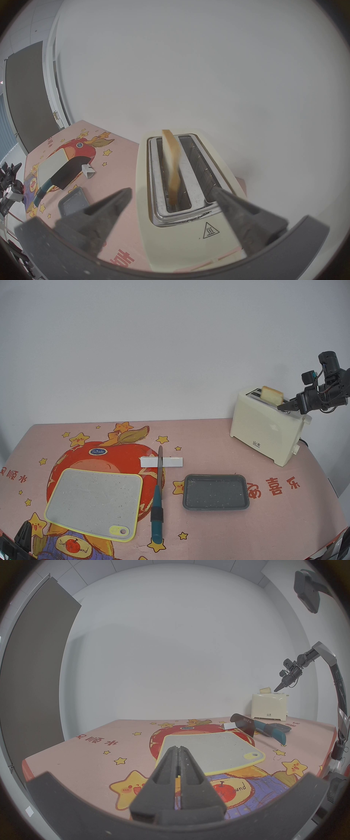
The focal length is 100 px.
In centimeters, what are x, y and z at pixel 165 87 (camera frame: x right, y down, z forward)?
(-2.2, -13.6, 23.5)

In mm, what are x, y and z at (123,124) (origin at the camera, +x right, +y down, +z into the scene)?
(-225, -68, 397)

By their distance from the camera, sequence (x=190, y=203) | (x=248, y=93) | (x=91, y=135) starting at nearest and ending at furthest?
(x=190, y=203) < (x=248, y=93) < (x=91, y=135)

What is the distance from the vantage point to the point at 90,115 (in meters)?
0.54

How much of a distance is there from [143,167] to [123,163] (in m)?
0.24

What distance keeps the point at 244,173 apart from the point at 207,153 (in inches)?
8.84

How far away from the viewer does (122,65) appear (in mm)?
251

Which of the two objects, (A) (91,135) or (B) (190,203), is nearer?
(B) (190,203)

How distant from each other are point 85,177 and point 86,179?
16 millimetres

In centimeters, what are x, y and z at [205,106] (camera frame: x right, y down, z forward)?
(7.1, -7.9, 22.2)

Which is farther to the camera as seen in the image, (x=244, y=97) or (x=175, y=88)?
(x=175, y=88)

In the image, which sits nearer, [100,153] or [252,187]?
[252,187]

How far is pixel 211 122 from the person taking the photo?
238 mm

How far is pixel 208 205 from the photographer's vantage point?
0.09 m

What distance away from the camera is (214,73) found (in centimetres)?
17.5

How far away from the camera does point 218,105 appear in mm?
207

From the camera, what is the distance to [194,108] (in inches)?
9.24

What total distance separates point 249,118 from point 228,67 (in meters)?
0.12

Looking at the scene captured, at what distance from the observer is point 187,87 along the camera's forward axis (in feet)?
0.70

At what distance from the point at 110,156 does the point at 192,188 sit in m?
0.37

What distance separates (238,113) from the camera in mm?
201

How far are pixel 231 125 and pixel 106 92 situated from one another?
0.49m

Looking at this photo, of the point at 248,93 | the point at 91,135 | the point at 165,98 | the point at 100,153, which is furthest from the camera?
the point at 91,135
